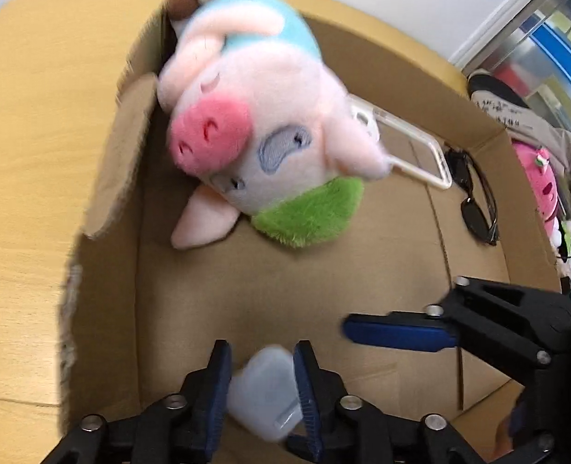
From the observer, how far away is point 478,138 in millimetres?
324

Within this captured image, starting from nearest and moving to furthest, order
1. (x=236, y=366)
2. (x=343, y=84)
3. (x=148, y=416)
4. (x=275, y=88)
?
(x=148, y=416)
(x=275, y=88)
(x=236, y=366)
(x=343, y=84)

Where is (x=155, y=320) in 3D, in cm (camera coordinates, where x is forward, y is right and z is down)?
(12.6, -6.5, 4.3)

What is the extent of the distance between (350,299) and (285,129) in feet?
0.363

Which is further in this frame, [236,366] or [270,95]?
[236,366]

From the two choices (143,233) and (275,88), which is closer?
(275,88)

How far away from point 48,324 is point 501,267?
16.75 inches

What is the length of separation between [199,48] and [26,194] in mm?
140

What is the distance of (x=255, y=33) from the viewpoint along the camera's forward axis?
0.108 meters

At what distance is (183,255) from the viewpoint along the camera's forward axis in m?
0.144

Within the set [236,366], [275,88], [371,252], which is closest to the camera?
[275,88]

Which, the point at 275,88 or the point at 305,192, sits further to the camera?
the point at 305,192

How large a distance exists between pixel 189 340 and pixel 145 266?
4.5 centimetres

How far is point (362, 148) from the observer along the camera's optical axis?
0.109 metres

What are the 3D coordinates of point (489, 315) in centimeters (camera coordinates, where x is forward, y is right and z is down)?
(10.9, 10.2, 3.6)

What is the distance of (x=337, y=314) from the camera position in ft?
0.541

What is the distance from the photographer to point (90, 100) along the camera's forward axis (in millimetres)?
170

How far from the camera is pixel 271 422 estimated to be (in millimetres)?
110

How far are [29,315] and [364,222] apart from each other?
0.742ft

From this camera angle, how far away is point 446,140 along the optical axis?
0.331 m

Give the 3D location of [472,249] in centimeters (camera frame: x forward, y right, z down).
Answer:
(25.2, 19.7, 1.0)

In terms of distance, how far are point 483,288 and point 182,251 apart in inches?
6.48

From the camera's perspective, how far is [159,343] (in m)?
0.122
